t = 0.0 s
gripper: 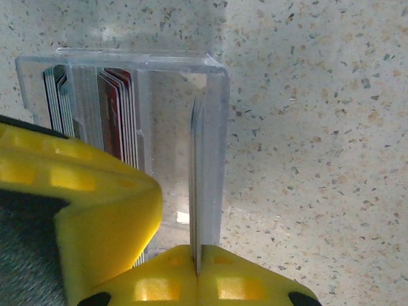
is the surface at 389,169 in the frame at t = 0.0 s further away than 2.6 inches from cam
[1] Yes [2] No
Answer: 1
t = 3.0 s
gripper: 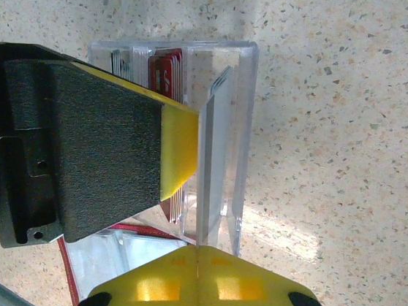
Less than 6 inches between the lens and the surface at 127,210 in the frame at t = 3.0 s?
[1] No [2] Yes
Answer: 2
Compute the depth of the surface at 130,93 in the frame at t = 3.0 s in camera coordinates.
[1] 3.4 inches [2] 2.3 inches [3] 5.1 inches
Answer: 1
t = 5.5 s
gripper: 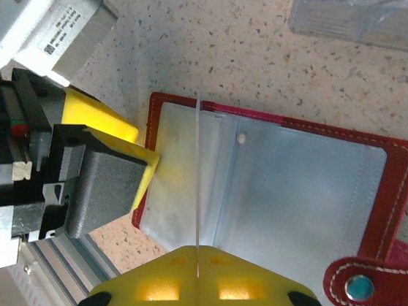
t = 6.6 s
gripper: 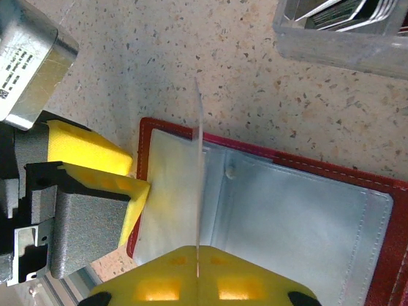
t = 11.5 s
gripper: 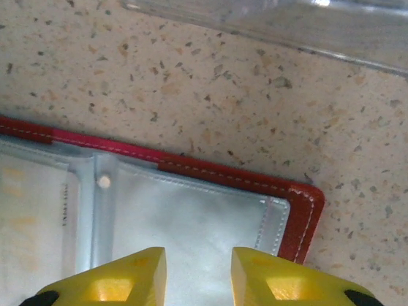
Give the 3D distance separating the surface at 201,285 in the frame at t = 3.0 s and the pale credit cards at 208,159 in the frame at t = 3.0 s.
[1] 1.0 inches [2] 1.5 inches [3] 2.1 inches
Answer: 3
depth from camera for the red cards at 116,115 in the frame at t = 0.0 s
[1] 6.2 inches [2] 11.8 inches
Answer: 1
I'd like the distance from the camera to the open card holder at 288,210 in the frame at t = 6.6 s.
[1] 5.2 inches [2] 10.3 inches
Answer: 1
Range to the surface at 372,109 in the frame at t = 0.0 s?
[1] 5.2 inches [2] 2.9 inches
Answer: 1
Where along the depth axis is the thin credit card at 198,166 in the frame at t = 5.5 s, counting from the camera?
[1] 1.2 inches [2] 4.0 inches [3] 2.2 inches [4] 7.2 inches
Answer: 4
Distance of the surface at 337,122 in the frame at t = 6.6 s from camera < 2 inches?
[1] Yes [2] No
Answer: 2
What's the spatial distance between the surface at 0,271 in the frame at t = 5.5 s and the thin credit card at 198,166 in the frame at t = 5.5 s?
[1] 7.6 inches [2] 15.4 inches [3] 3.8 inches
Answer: 2
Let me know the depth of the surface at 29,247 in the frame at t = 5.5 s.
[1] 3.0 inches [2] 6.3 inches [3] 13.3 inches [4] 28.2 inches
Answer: 3
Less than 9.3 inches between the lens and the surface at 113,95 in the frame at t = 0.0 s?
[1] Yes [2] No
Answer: 1
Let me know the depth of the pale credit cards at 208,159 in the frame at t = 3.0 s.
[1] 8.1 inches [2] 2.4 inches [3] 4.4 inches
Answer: 3
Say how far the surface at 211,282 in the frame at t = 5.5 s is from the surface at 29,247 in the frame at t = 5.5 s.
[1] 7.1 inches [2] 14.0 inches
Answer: 2
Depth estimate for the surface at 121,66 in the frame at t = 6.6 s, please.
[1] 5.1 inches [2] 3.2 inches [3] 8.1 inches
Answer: 3
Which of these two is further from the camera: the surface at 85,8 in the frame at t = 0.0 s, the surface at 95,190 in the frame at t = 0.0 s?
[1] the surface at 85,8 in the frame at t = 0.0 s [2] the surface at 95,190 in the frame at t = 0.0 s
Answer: 1
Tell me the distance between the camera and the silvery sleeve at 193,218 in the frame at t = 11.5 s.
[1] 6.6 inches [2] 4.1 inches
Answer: 2
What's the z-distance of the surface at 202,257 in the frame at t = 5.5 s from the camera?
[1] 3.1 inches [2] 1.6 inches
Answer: 1
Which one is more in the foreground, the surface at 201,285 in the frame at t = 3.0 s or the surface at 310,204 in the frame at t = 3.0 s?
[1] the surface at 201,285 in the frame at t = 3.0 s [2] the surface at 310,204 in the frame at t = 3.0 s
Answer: 1
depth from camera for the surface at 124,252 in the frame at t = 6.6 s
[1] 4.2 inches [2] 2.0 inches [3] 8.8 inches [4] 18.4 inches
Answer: 3
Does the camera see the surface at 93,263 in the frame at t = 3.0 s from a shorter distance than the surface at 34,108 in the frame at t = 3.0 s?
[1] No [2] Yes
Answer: 1
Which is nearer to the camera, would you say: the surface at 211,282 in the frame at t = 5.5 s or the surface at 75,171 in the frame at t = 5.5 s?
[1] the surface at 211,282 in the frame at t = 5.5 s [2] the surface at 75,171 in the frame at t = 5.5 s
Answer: 1
